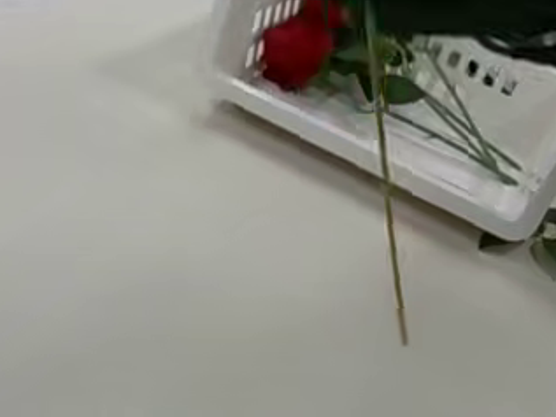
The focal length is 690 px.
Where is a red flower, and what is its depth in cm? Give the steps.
Location: (295, 48)
Edges: (264, 69), (331, 35)
Size in the image = √((331 − 264)² + (69 − 35)²) = 75 px
True size ≈ 8.1 cm
Depth = focal length × true size / size in the image = 690 × 8.1 / 75 = 74.5 cm
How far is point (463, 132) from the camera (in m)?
0.846
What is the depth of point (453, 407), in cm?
47.0
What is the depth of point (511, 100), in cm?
83.6
